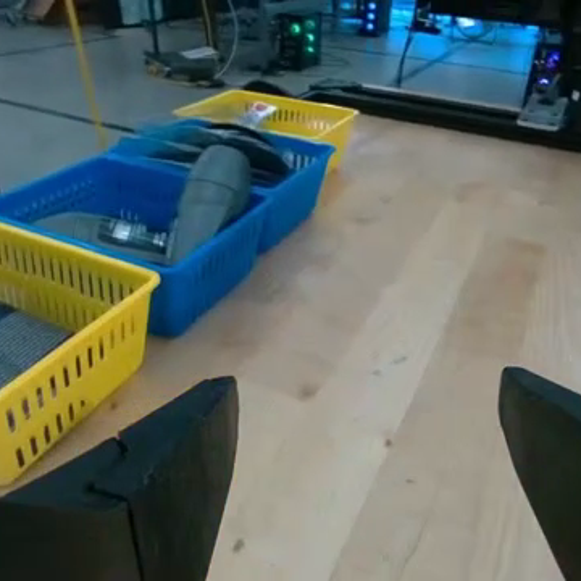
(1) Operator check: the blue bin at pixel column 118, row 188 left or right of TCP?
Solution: left
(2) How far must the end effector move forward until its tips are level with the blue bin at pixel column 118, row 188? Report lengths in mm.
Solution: Approximately 297mm.
